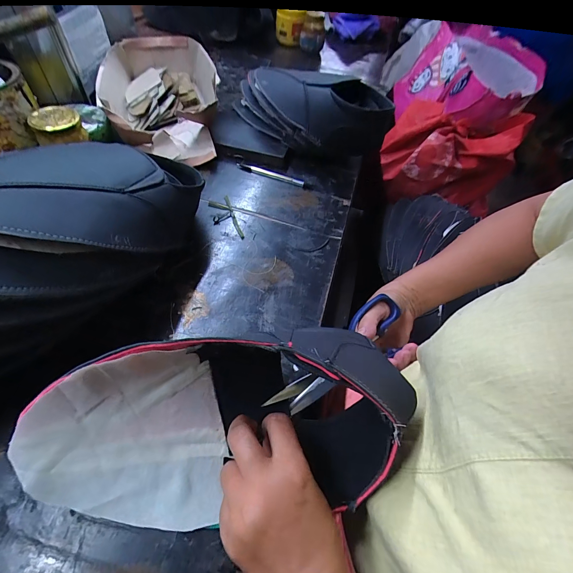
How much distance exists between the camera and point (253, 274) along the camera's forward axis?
41.3 centimetres

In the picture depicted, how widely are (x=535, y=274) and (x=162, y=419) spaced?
32.1cm

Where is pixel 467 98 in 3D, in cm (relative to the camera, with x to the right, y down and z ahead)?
(48.3, -50.2, 80.6)

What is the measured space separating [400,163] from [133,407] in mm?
749

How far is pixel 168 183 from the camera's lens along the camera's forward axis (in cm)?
34.6

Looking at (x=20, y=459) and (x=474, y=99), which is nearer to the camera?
(x=20, y=459)

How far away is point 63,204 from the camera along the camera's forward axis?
0.857ft

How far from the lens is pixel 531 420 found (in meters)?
0.161

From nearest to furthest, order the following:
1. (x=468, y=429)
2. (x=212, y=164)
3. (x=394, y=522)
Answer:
(x=468, y=429), (x=394, y=522), (x=212, y=164)

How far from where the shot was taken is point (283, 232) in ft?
1.526

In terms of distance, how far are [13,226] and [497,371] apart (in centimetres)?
35.1

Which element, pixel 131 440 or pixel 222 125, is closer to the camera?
pixel 131 440

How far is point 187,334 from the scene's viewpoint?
1.155 ft

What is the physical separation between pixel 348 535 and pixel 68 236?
14.20 inches

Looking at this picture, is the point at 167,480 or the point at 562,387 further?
the point at 167,480

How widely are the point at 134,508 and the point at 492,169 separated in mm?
893

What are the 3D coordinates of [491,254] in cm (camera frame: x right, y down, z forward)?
(25.3, -4.0, 37.2)

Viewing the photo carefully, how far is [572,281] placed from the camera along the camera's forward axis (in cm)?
19.8

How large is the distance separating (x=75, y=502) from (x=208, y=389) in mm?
130

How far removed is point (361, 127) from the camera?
497 mm

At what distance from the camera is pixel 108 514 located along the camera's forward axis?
24.7cm

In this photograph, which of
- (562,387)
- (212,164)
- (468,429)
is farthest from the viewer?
(212,164)

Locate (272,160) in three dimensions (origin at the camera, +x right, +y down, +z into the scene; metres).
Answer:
(-0.026, -0.231, 0.553)
